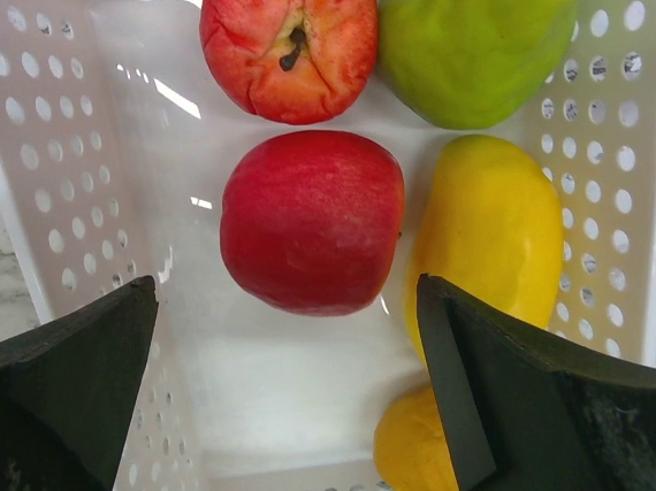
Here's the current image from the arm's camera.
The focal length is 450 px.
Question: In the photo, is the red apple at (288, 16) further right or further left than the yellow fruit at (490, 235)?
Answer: left

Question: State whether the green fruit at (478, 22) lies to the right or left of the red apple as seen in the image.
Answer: right

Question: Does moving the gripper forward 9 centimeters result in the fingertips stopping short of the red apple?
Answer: no

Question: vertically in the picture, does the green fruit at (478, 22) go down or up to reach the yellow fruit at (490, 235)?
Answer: down

